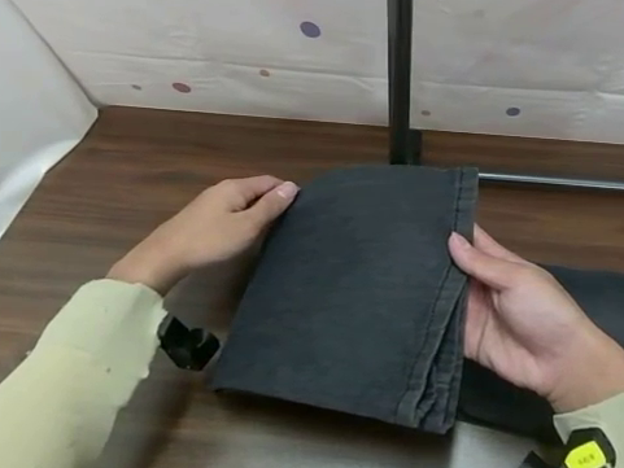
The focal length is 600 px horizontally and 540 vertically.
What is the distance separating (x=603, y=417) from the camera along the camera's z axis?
35.2 centimetres

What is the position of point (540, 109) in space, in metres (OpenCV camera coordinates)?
(0.246, -0.149, 0.612)

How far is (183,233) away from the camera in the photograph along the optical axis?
0.49m

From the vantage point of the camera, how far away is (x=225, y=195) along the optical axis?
1.689ft

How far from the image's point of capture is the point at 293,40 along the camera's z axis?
582mm

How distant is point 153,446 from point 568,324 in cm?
35.4

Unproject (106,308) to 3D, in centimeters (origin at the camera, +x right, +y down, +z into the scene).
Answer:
(-13.3, 5.2, 44.6)

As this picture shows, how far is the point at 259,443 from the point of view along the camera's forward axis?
1.747 ft

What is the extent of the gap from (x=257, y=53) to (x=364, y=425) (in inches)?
15.81

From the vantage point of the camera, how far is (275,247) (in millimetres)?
534

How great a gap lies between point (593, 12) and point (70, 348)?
48.8 cm

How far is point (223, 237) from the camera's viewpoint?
0.49m

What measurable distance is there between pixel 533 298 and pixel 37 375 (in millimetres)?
311

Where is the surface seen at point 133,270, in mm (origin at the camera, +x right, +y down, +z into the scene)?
(-125, 27, 474)

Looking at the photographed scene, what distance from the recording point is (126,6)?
1.910 feet

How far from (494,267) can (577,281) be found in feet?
0.63

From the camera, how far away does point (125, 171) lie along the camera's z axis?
729mm

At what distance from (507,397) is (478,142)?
0.32m
